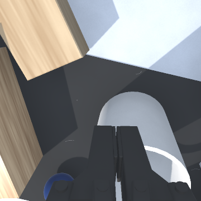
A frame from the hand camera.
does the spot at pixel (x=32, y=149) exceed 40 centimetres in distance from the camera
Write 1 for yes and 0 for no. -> 0
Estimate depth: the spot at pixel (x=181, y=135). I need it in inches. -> It's roughly 8.8 inches from the lens.
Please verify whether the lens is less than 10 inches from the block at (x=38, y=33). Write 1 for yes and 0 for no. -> 1
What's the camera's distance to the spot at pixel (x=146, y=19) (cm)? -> It's about 18.0 centimetres away.
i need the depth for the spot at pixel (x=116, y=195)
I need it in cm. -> Depth: 17.4 centimetres.
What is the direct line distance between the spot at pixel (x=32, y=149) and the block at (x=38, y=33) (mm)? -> That's roughly 134 millimetres.
